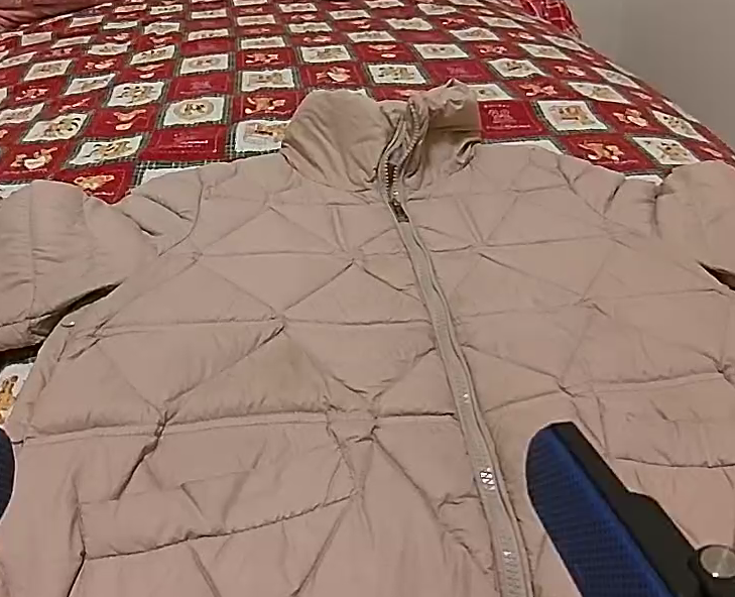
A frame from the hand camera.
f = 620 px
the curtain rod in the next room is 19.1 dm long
From this vantage point, how far off is the spot at pixel (396, 177) in millimeters? Answer in JSON.
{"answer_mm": 529}

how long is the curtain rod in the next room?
19.1 dm

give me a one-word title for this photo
jacket

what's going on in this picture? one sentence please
a zipped-up beige quilted jacket is laid out on a bed with a red patchwork-style cover, with blue and black gripper fingers poking in at the bottom.

Relative to the camera, is the spot at pixel (556, 412) farther off than the red patchwork bedspread at (58, 147)? Answer in JSON.
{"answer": false}

How far away from the viewer does the beige quilted jacket at (312, 420) sit in millimeters? Answer in JSON.
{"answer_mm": 317}

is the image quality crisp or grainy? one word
grainy

